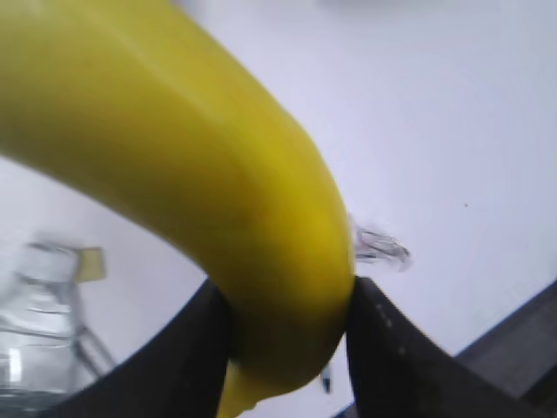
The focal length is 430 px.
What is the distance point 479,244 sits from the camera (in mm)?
447

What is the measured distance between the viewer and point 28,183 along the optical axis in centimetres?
28.0

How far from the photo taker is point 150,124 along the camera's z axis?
0.220 feet

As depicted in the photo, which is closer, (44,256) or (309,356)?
(309,356)

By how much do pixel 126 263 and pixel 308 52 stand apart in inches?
8.54

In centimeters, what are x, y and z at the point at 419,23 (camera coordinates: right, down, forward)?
(12.9, -15.3, 39.4)

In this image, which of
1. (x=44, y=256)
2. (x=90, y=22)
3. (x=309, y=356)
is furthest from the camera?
(x=44, y=256)

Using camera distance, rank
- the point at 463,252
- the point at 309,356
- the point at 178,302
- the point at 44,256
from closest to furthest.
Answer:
the point at 309,356 → the point at 44,256 → the point at 178,302 → the point at 463,252

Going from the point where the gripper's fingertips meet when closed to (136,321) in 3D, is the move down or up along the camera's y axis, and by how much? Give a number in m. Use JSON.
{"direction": "down", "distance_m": 0.059}

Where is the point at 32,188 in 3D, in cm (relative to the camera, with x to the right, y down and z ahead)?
(-16.1, -0.2, 28.2)

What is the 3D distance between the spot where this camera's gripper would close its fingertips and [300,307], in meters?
0.02

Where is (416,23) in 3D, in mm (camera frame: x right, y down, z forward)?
(125, -153, 392)

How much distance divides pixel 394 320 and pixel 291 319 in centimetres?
2.4

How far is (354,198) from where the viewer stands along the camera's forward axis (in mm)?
382

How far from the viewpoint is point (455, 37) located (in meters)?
0.41

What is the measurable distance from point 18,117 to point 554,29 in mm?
550

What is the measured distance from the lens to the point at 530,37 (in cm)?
45.2

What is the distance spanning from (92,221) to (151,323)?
0.09m

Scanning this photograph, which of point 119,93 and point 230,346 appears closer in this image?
point 119,93

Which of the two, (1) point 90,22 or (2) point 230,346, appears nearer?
(1) point 90,22

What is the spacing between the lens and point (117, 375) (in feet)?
0.24

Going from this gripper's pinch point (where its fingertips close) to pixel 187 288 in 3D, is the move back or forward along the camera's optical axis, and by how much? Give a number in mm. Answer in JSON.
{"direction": "forward", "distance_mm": 208}

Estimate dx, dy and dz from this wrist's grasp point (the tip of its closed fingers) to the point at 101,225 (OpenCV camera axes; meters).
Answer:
(-0.126, -0.012, 0.180)

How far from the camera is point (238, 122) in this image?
0.07 m

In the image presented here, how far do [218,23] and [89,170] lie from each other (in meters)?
0.28

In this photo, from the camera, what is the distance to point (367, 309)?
3.82 inches

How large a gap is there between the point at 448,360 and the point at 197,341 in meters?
0.05
